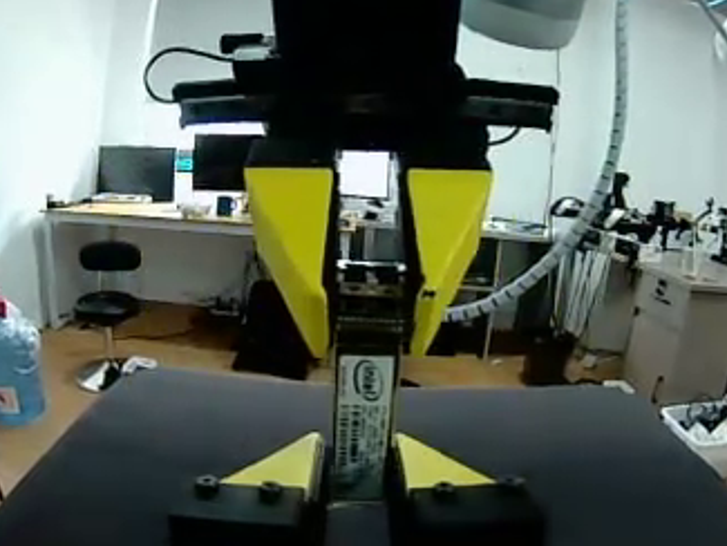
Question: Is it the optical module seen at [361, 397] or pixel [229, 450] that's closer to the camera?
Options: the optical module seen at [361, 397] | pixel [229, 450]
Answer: the optical module seen at [361, 397]

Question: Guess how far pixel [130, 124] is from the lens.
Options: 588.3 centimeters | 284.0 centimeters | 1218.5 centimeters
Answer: 284.0 centimeters

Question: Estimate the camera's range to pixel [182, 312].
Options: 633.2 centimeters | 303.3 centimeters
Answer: 303.3 centimeters

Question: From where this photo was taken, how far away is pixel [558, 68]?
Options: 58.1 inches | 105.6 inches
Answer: 105.6 inches

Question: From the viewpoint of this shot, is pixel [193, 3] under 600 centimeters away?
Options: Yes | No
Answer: Yes

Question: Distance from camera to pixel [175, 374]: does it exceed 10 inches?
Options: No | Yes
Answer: Yes

